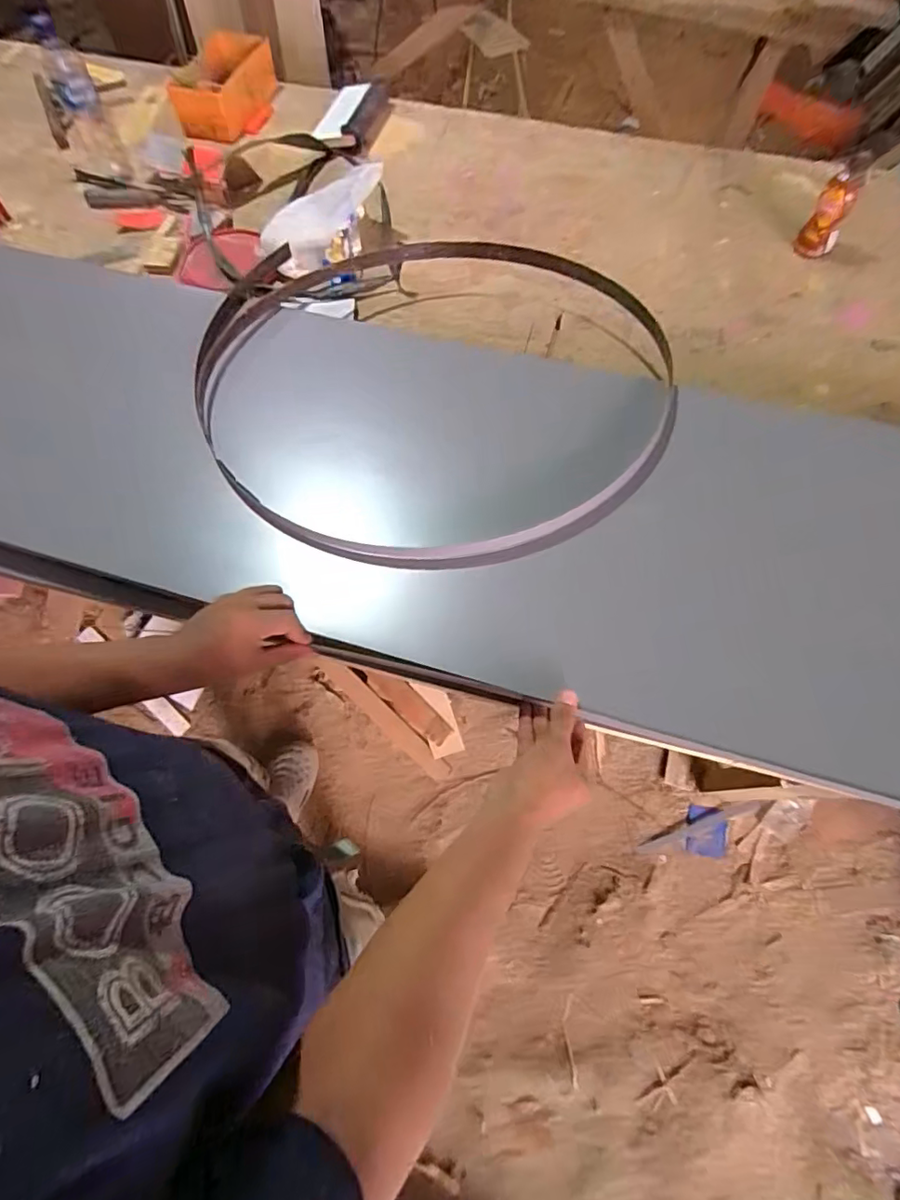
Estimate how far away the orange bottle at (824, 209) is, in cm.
92.5
